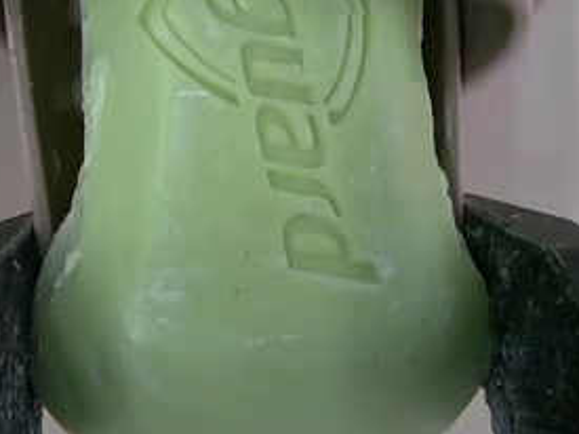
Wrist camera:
* **the point at (100, 159) z-depth (centimeters):** 8.1
* **the point at (245, 91) depth (centimeters):** 8.0
* **depth to the point at (407, 104) (centimeters):** 8.6
* **sensor-to-point at (358, 413) distance (centimeters):** 8.2
* **the point at (472, 13) depth estimate (centimeters):** 9.8
* **measured depth of the point at (470, 253) (centimeters):** 9.8
* **the point at (460, 376) depth from viewpoint (centimeters):** 8.8
